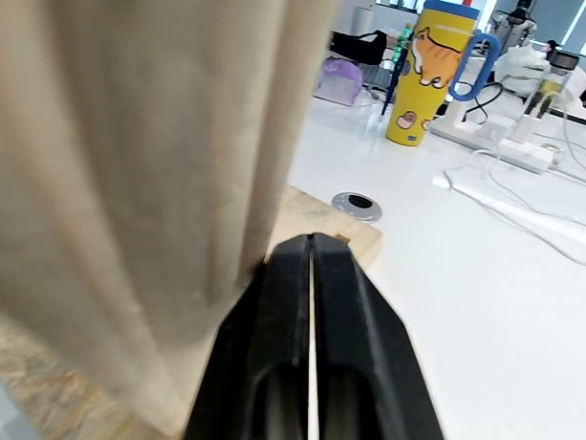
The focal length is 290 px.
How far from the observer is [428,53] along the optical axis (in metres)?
0.45

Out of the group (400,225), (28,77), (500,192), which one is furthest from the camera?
(500,192)

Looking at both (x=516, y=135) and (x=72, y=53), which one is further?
(x=516, y=135)

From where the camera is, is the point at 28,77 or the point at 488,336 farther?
the point at 488,336

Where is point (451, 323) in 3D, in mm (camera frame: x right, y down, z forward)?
(126, 82, 225)

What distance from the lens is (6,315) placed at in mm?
64

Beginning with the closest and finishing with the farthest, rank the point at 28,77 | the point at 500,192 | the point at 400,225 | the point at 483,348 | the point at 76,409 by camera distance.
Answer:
the point at 28,77 → the point at 76,409 → the point at 483,348 → the point at 400,225 → the point at 500,192

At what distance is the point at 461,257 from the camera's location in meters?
0.29

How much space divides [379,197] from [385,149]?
0.569ft

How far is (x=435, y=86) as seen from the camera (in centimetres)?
46.3

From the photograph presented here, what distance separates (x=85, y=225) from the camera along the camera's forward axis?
60mm

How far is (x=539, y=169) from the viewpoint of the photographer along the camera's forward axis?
0.52 metres

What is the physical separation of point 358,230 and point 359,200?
0.09m

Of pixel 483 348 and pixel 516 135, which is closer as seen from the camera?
pixel 483 348

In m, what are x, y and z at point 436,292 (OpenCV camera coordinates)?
(0.126, 0.063, 0.250)

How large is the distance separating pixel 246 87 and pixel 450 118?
0.66 meters

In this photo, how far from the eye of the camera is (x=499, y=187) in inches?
17.78

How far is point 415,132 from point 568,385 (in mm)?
420

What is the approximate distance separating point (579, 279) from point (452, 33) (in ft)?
1.18

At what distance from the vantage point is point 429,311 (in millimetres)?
231

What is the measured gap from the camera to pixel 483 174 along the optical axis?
1.595 feet

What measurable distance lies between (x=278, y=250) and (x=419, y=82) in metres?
0.50

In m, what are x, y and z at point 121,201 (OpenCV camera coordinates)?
(-0.036, -0.004, 0.063)
